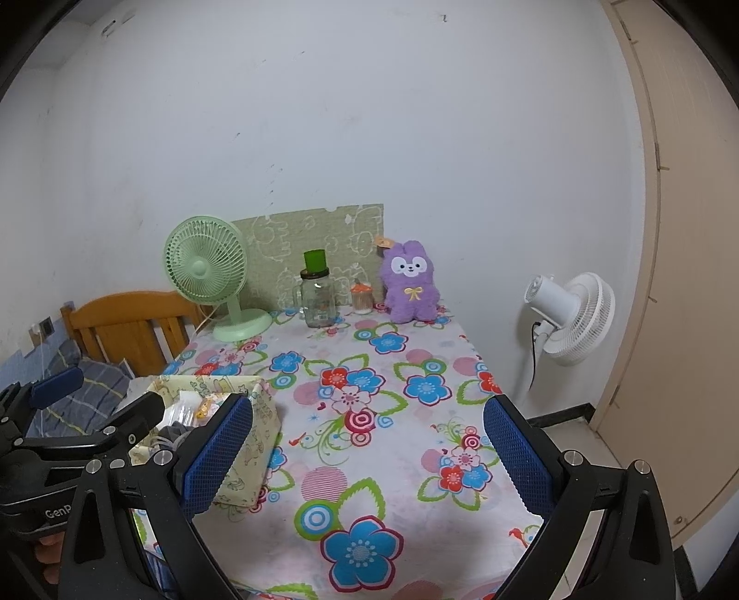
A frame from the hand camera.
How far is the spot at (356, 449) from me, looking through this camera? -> 35.8 centimeters
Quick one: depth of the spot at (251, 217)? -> 72.5 centimeters
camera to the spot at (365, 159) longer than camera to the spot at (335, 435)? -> Yes
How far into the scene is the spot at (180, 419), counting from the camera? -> 30.7 centimeters
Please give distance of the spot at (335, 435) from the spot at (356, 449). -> 4.2 centimeters
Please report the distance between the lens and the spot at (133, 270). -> 75.3 centimeters
